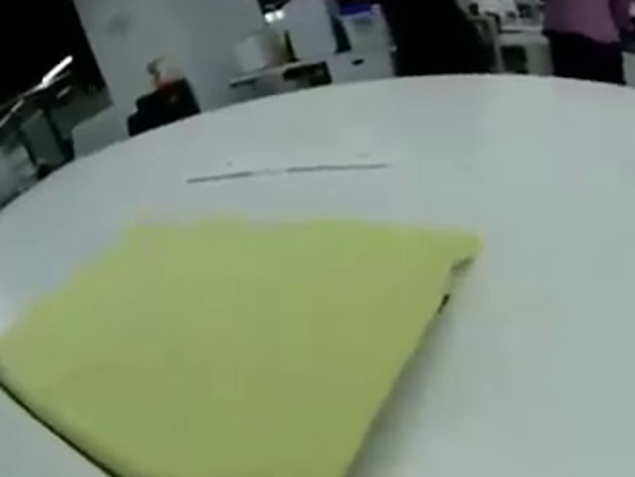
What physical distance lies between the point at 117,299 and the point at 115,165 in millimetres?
793

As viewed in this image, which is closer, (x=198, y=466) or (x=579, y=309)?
(x=198, y=466)

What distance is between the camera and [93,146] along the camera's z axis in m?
1.72

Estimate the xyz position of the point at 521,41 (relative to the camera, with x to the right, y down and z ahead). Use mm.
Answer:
(1059, -1114, 1818)

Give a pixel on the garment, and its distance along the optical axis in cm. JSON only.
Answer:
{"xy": [239, 346], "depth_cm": 19.6}

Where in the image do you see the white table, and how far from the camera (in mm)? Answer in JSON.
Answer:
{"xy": [626, 332], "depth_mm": 159}

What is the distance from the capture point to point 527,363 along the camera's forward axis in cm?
16.3

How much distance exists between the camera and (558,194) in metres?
0.28

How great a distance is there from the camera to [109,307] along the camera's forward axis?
280mm

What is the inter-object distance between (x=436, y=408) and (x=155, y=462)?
12.4cm

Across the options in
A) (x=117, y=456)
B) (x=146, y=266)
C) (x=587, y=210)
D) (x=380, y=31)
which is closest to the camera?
(x=117, y=456)

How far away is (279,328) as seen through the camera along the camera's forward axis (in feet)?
0.66

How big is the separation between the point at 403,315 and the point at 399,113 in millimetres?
450

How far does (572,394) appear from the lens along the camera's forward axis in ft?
0.46

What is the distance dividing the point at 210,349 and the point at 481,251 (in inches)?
6.77

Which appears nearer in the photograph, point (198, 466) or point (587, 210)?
point (198, 466)

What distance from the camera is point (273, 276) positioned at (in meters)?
0.24

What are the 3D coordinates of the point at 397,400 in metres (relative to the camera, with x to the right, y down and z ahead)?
(0.035, 0.068, 0.164)

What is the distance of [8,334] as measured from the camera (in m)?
0.32
